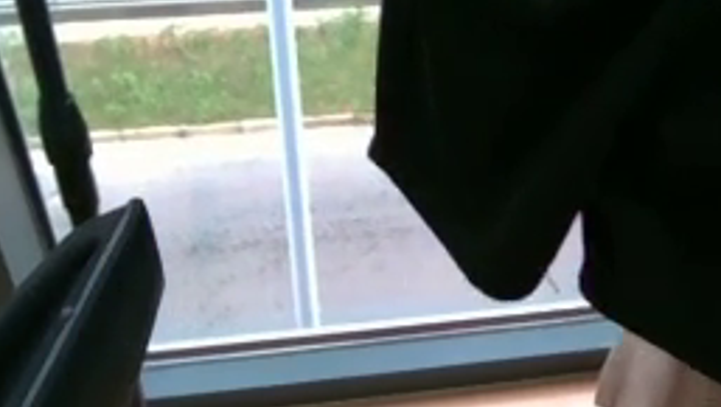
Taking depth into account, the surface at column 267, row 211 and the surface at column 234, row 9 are 1 foot apart.
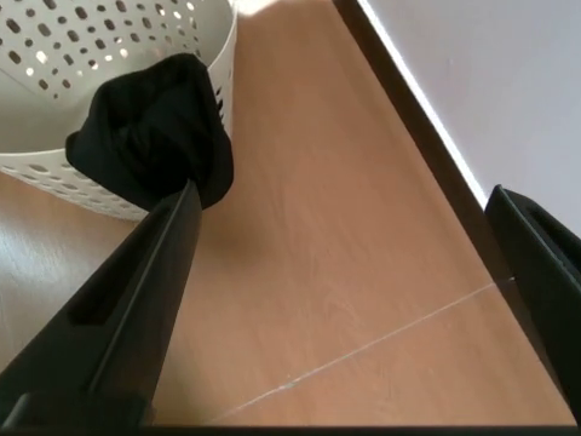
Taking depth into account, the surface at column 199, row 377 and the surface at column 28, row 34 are 2 feet apart.
